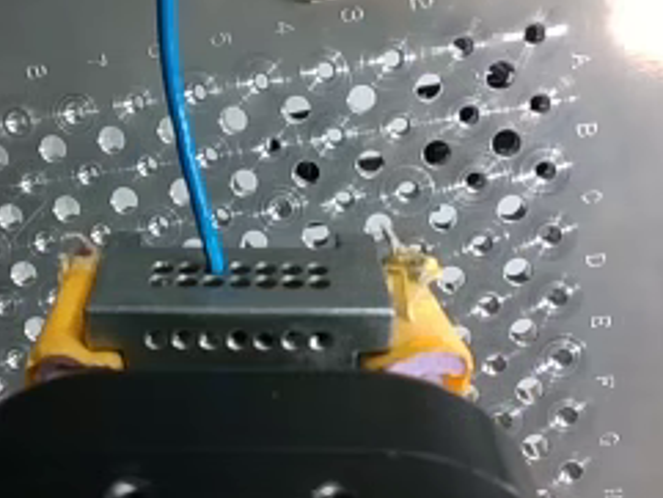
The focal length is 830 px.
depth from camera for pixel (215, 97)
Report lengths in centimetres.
About 27.6 centimetres.
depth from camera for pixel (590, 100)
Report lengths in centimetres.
About 27.2 centimetres.
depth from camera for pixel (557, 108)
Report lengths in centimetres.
About 27.3 centimetres.
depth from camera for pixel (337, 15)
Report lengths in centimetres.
About 26.8 centimetres.
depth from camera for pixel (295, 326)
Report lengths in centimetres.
About 11.4 centimetres.
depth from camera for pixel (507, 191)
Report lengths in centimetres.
About 28.0 centimetres.
